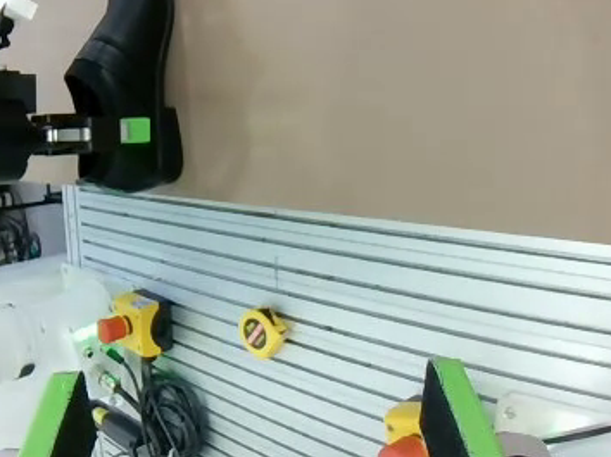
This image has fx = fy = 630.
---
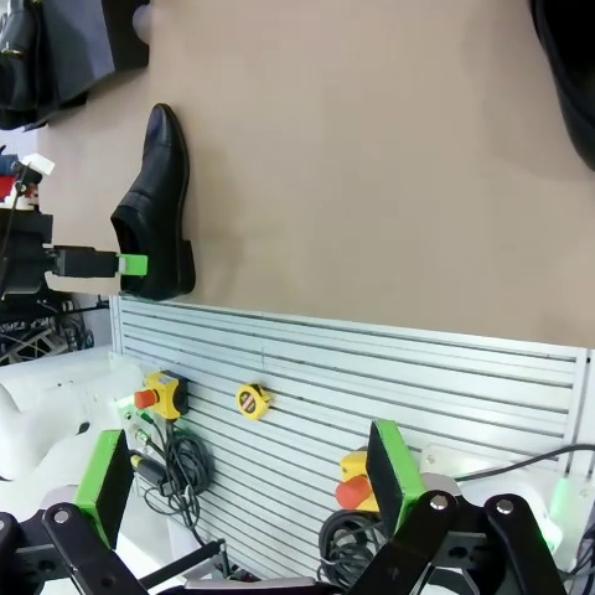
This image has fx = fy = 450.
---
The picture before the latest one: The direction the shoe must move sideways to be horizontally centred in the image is right.
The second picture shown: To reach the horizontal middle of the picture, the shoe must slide right.
